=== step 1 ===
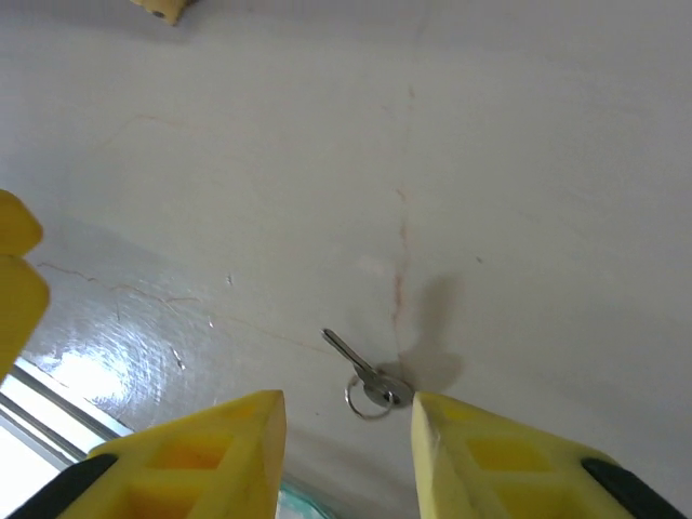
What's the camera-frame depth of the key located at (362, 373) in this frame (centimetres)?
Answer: 13.0 cm.
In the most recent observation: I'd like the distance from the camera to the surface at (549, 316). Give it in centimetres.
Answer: 10.3 cm.
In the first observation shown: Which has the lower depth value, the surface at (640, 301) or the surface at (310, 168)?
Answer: The surface at (640, 301).
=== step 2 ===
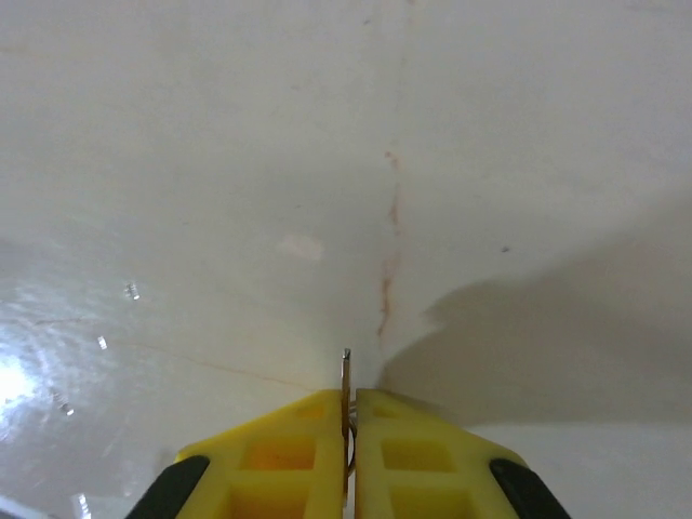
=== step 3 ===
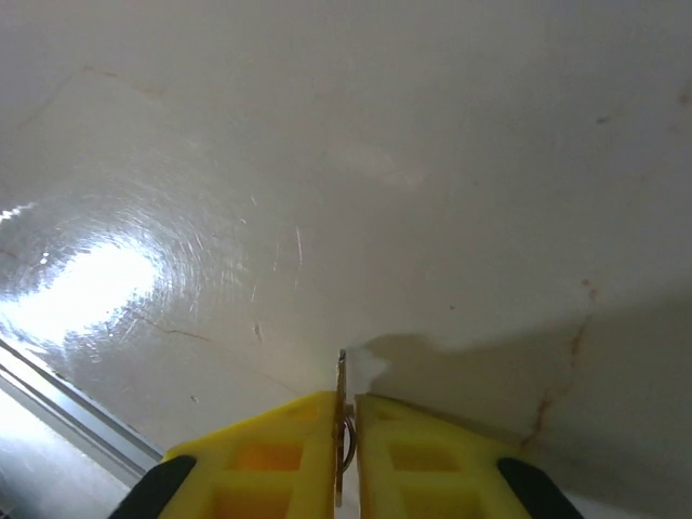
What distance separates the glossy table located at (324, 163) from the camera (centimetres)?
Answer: 6.7 cm.
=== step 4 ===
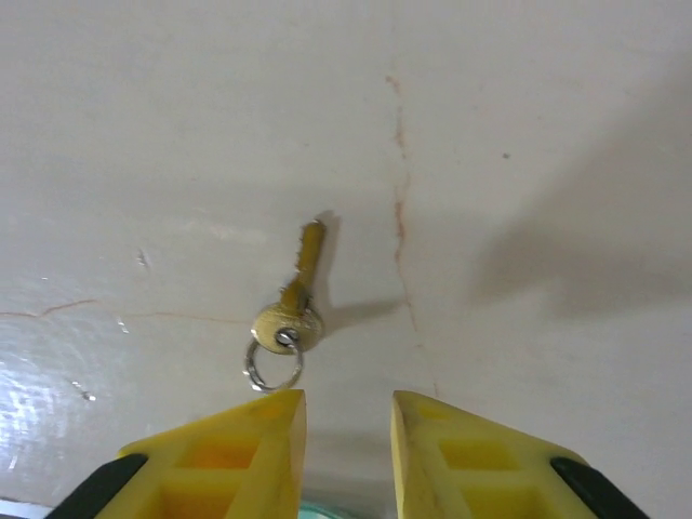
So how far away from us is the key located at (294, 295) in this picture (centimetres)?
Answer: 9.7 cm.
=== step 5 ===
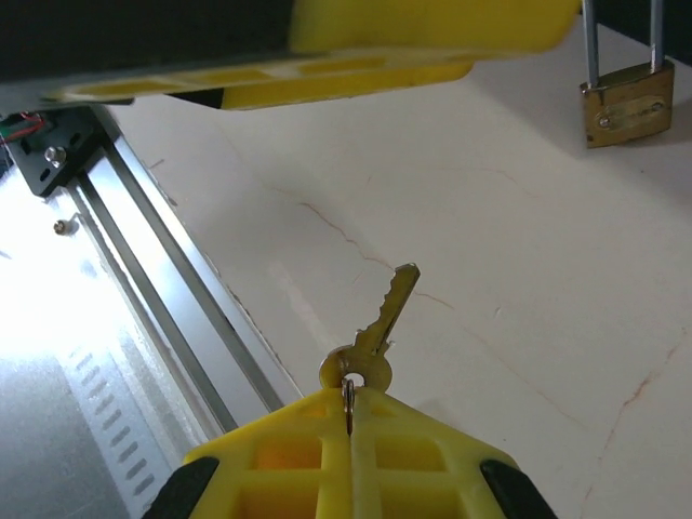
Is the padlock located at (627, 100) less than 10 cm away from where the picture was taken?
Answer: Nope.
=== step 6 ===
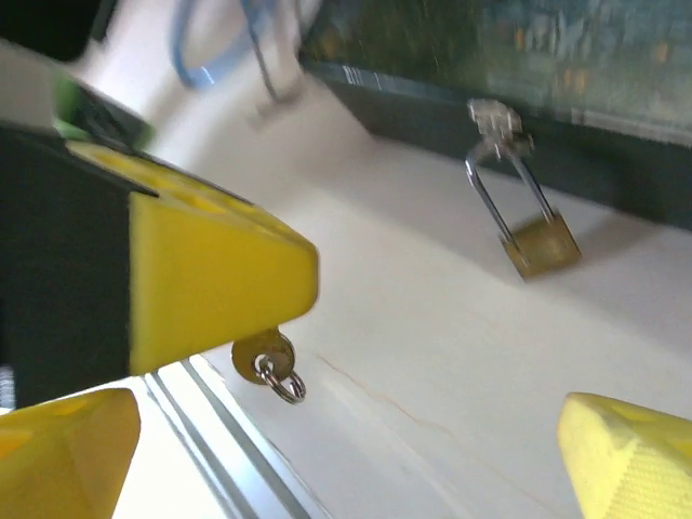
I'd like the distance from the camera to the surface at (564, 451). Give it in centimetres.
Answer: 9.3 cm.
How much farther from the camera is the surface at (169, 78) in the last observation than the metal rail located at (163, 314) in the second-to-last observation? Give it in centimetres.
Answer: 19.9 cm.
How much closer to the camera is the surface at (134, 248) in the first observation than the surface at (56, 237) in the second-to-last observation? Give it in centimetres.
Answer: 13.4 cm.
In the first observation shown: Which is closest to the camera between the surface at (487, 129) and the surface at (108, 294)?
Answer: The surface at (487, 129).
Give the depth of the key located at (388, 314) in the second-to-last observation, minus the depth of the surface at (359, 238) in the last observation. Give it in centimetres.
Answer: -18.9 cm.
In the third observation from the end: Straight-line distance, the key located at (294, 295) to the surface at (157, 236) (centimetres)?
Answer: 3.4 cm.
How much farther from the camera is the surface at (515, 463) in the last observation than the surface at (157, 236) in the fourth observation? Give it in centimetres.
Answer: 10.8 cm.
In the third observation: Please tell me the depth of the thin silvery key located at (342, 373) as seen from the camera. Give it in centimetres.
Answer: 8.8 cm.
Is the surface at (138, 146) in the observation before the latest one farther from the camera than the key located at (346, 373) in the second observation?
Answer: Yep.
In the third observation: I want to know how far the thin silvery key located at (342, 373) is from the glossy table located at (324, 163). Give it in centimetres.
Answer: 4.4 cm.
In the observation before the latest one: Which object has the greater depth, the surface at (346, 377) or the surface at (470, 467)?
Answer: The surface at (346, 377).
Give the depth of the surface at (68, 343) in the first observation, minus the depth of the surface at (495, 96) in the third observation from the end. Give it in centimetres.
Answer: 12.2 cm.
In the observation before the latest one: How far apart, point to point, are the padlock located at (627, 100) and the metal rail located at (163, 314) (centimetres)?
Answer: 25.2 cm.
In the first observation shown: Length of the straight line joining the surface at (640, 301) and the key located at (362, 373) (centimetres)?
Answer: 7.5 cm.
